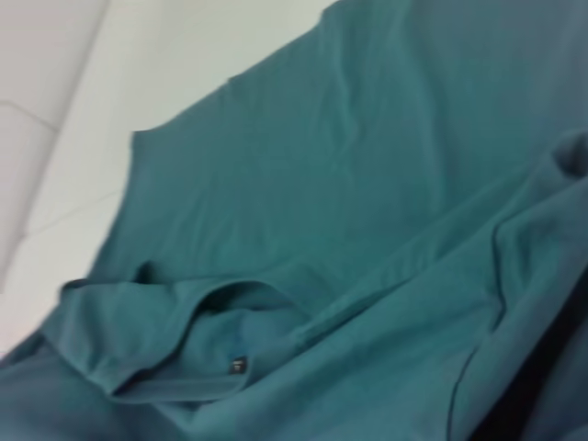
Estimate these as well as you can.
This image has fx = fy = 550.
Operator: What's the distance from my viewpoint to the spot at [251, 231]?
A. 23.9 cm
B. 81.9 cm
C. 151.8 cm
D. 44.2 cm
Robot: D
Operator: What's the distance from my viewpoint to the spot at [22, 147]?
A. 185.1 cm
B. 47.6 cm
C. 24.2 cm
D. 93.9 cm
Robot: D
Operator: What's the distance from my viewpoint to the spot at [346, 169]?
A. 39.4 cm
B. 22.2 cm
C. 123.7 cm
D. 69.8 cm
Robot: A
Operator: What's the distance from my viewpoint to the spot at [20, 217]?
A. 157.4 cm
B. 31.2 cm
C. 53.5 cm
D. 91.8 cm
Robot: D
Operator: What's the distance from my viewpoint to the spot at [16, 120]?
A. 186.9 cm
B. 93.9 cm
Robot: B
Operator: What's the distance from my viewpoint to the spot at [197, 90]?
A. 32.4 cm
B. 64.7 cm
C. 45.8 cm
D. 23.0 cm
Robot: B
